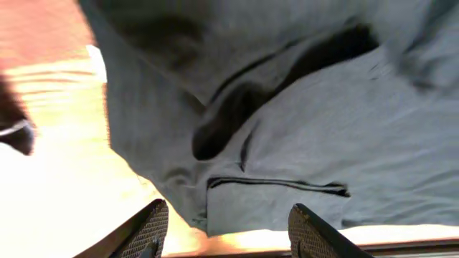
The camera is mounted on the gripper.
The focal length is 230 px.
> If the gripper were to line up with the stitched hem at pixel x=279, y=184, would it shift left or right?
right
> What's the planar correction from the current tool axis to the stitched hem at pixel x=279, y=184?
2 in right / 4 in down
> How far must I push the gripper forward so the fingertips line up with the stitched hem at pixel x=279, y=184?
5 in
